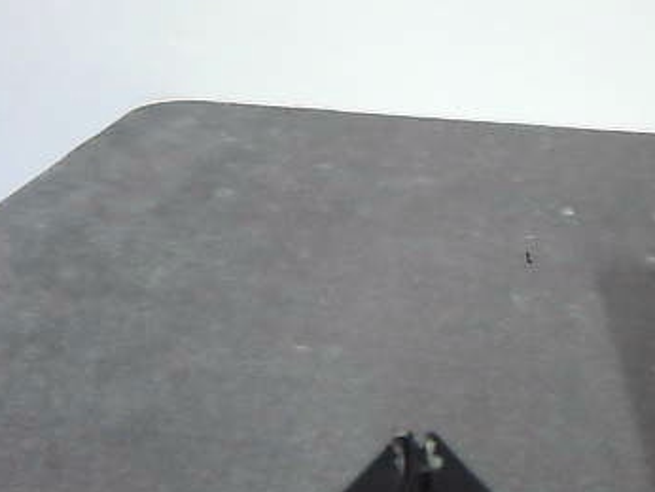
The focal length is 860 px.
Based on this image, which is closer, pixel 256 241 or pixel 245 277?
pixel 245 277

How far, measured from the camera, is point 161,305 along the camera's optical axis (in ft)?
1.49

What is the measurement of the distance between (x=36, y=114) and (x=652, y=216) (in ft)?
1.81

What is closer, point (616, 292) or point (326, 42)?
point (616, 292)

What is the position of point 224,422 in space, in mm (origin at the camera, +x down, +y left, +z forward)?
(74, 43, 361)

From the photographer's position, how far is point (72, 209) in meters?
0.57

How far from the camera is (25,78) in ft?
2.65

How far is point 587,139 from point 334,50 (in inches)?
9.09

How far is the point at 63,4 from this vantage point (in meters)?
0.78

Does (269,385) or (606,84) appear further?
(606,84)

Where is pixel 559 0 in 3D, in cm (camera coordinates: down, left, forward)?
(-20.3, -19.1, 70.7)

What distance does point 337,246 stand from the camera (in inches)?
20.48

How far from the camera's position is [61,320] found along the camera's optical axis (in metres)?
0.44

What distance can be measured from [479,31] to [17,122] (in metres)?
0.42

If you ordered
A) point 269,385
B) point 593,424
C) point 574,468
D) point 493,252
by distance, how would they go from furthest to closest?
1. point 493,252
2. point 269,385
3. point 593,424
4. point 574,468

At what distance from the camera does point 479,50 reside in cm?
73.3

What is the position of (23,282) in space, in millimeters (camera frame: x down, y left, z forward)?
(20, 159, 475)

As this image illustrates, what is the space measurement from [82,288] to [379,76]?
0.38 m

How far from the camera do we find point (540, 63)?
28.68 inches

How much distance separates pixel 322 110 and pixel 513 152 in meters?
0.19

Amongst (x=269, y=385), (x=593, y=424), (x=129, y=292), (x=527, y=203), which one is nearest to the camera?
(x=593, y=424)

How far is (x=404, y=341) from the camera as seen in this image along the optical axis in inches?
16.50

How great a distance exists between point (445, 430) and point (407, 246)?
0.18 metres
